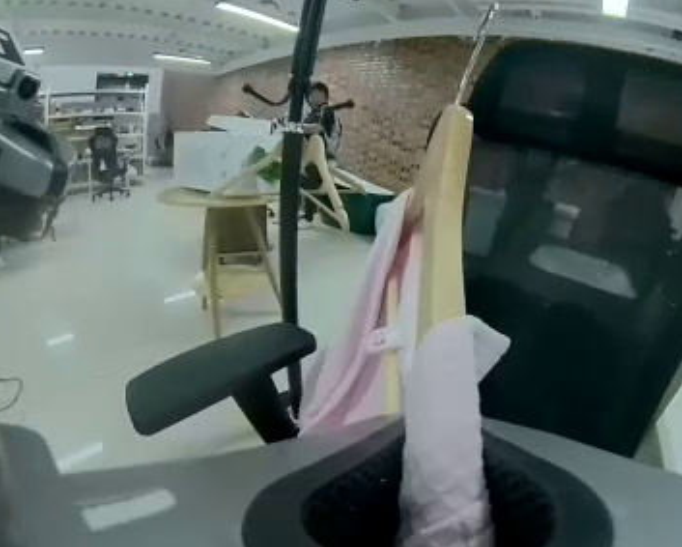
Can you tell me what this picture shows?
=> A pink garment on a wooden hanger is held up close to the camera in front of a black office chair, in a large room with a brick wall.
Quick one: depth of the spot at (478, 209), in cm?
=> 41.5 centimeters, roughly.
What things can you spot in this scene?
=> Hangers, pink garment, office chairs, black pole, table, shelves
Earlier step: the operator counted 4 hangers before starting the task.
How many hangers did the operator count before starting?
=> The operator counted 4 hangers before starting.
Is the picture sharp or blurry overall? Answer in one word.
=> Blurry
